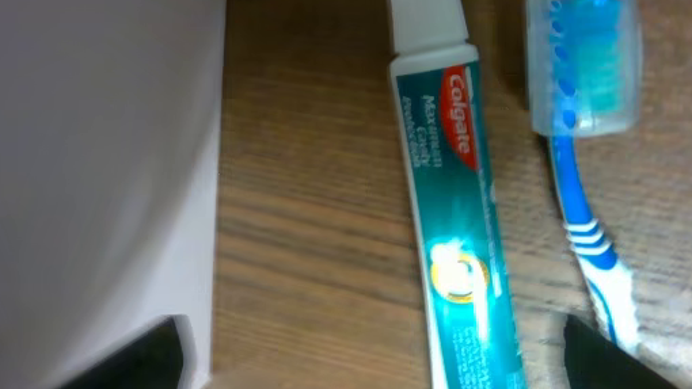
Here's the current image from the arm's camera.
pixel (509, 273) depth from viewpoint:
134 millimetres
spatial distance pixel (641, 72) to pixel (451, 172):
55 millimetres
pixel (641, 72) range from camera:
108 millimetres
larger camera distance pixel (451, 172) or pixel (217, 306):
Pixel (217, 306)
